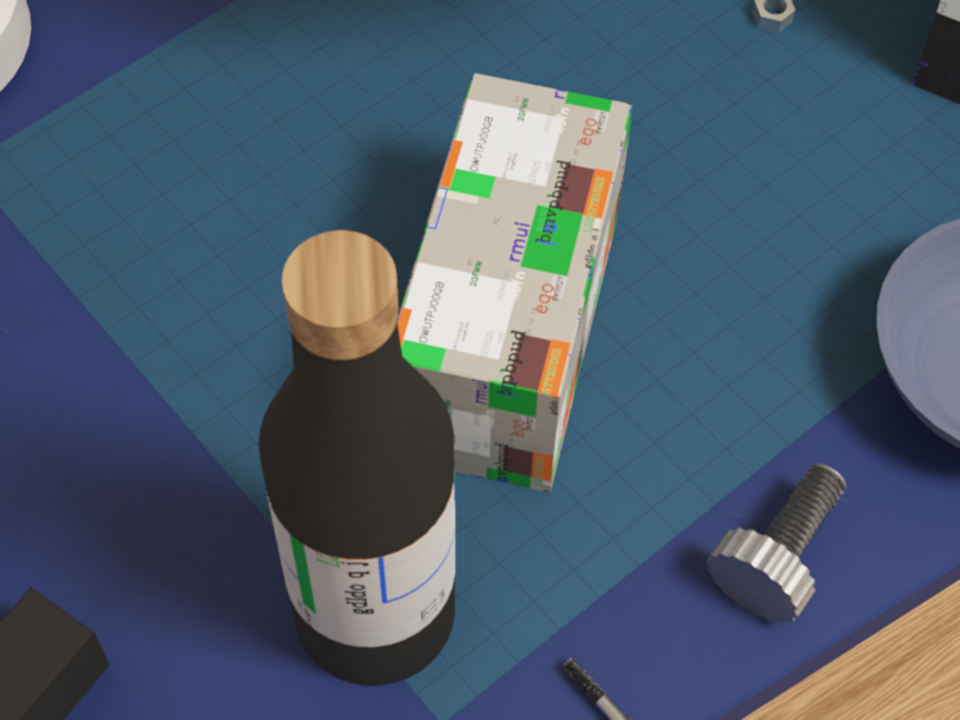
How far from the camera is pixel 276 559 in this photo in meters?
0.692

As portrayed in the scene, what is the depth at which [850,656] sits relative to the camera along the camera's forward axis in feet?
5.421

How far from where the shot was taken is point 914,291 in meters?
0.729

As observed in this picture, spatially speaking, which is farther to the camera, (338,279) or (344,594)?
(344,594)

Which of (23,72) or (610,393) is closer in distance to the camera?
(610,393)

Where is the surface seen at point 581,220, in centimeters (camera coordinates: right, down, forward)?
(3.7, -5.1, 67.4)

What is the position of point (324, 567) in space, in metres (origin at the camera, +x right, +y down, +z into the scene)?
(-0.049, 0.065, 0.577)

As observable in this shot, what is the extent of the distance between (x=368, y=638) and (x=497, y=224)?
159mm

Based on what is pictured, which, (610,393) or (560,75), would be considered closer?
(610,393)

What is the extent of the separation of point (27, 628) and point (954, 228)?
1.261 feet

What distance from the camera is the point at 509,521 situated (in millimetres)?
700

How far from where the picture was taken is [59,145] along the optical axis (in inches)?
30.91

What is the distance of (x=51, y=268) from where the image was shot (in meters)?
0.755

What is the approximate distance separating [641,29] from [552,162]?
0.521ft

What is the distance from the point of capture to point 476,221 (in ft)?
2.209

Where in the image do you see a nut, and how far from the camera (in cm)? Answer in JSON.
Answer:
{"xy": [772, 19], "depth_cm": 81.3}

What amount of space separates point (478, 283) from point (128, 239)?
0.179m

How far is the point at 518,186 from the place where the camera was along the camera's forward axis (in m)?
0.681
